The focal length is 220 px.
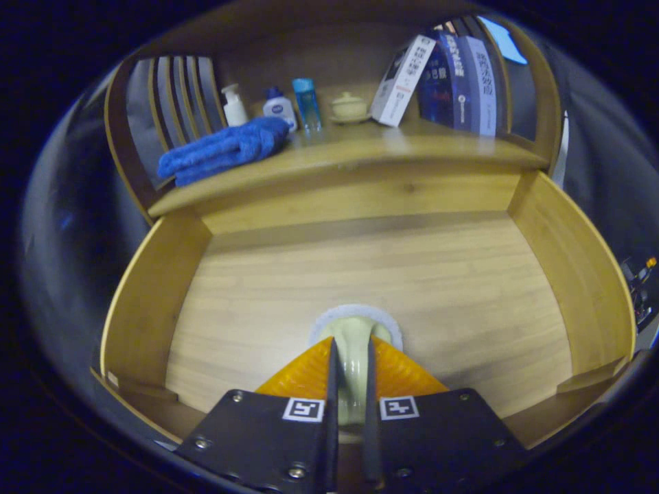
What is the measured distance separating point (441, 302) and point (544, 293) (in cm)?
14.7

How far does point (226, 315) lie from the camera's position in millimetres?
246

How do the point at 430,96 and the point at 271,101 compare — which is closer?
the point at 430,96

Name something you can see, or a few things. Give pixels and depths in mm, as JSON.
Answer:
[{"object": "cream lidded cup", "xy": [349, 106], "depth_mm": 339}]

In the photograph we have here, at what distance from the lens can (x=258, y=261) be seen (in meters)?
0.304

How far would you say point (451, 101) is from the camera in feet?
0.835

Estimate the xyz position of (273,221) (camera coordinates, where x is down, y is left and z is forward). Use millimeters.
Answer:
(-44, 85, 331)

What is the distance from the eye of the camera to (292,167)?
0.722ft

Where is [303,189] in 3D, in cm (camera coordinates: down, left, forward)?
(-8.5, 3.4, 28.1)

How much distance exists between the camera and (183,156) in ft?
0.773

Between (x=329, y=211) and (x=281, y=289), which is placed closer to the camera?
(x=281, y=289)

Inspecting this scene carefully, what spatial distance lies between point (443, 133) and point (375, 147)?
146mm

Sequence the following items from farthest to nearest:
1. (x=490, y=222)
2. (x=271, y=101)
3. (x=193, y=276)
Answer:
(x=271, y=101) → (x=193, y=276) → (x=490, y=222)

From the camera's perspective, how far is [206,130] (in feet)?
1.182

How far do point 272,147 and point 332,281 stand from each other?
204mm

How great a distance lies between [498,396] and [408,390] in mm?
148

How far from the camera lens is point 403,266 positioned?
25.3 centimetres

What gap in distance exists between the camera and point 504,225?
266 mm
